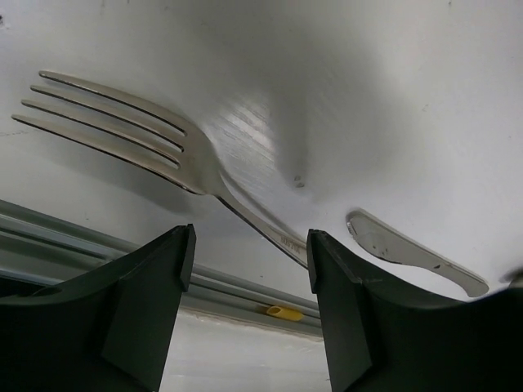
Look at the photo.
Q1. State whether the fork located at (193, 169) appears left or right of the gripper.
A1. From what I can see, left.

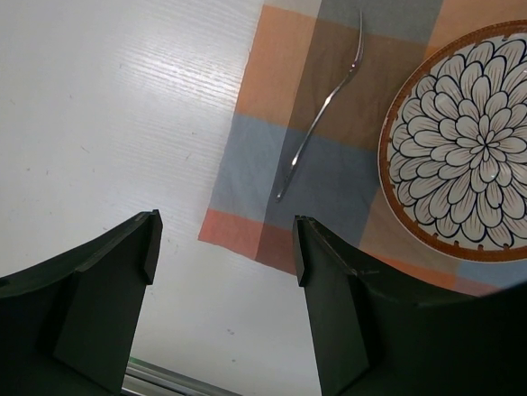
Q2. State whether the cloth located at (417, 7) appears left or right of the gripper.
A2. From what I can see, right.

